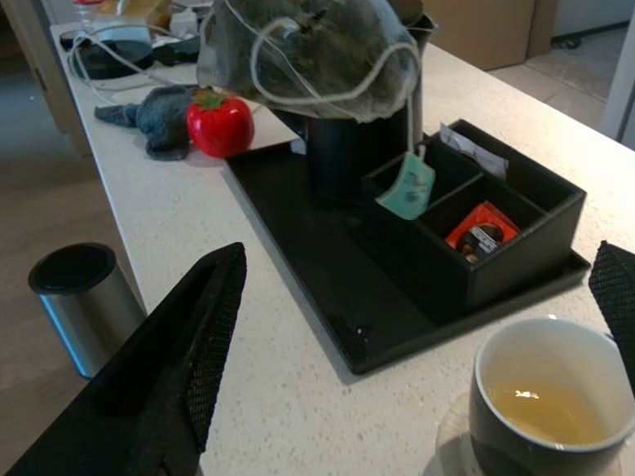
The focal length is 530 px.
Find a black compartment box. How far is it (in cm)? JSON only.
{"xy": [536, 198], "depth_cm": 45.9}
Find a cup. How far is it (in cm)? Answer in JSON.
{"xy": [536, 469], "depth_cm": 26.8}
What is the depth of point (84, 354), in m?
1.433
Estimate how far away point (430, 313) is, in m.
0.447
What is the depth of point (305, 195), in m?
0.598
